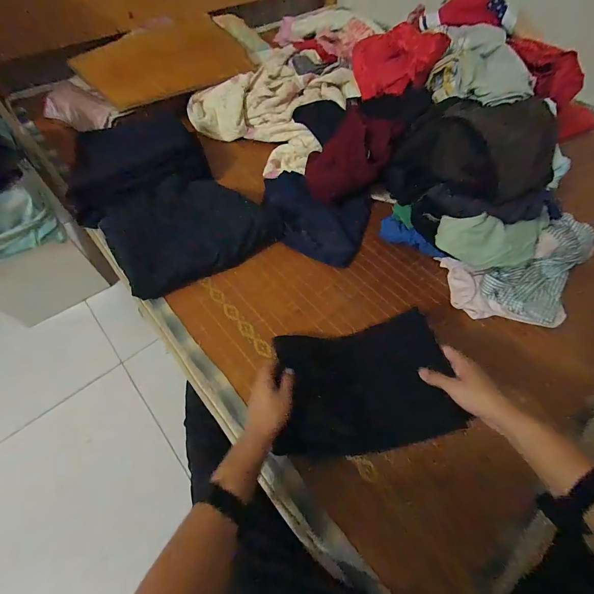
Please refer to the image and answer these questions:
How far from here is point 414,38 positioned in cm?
83.3

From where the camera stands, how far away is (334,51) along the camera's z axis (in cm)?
116.4

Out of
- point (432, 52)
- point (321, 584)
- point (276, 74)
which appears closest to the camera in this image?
point (321, 584)

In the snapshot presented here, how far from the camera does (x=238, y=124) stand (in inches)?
42.29

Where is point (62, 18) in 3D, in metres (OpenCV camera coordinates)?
(-0.955, -1.138, 1.258)

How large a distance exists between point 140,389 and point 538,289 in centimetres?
110.1

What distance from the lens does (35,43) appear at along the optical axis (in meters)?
1.225

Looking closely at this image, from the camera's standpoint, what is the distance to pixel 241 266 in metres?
0.780

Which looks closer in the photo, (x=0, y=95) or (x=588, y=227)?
(x=588, y=227)

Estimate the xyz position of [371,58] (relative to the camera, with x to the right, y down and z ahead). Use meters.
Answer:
(0.225, -0.717, 0.927)

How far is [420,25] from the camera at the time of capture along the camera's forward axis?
3.589 ft

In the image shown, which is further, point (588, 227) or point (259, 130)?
point (259, 130)

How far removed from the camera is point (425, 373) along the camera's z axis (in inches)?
20.46

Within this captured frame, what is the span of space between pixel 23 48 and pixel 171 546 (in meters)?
1.777

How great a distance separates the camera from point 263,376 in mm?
519

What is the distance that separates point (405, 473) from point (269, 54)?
167.5 cm

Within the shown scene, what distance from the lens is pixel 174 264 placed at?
0.751 meters

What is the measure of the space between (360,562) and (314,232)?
681 millimetres

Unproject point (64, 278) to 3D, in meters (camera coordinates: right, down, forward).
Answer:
(-0.753, -0.059, 1.000)

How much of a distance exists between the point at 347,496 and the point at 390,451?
10.8cm

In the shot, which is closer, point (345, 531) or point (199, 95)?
point (345, 531)

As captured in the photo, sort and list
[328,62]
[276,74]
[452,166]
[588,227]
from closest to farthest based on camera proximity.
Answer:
[452,166] → [588,227] → [328,62] → [276,74]

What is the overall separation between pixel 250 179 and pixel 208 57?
60.4cm
